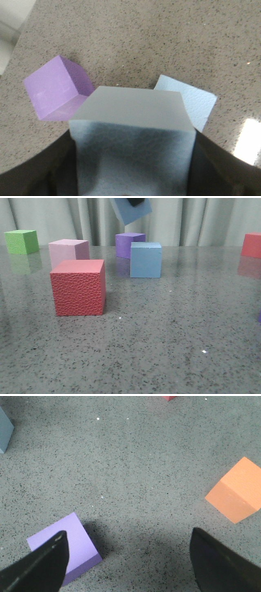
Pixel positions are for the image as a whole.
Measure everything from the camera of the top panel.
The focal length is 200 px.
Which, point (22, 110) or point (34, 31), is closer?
point (22, 110)

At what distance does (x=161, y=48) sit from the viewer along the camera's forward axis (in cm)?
27.9

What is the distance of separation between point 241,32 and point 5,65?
37.2cm

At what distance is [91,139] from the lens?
9.2cm

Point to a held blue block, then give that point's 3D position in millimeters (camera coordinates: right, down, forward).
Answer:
(134, 135), at (2, 21, 89)

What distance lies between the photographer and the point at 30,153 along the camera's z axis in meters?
0.306

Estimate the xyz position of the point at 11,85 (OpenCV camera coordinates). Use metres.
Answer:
(-0.199, -0.006, 0.337)

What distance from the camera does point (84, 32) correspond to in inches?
12.50

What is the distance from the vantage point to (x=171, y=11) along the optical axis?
28.4 cm

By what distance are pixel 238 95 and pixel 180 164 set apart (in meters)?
0.187

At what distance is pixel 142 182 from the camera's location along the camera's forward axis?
96 mm

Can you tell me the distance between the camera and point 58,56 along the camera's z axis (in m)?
0.250

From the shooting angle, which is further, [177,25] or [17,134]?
[17,134]

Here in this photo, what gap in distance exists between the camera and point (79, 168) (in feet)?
0.320

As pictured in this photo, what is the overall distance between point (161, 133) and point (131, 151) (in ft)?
0.053

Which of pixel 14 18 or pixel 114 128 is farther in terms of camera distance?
pixel 14 18

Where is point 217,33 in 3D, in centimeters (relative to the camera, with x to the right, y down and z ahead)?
(11.3, -7.2, 26.2)
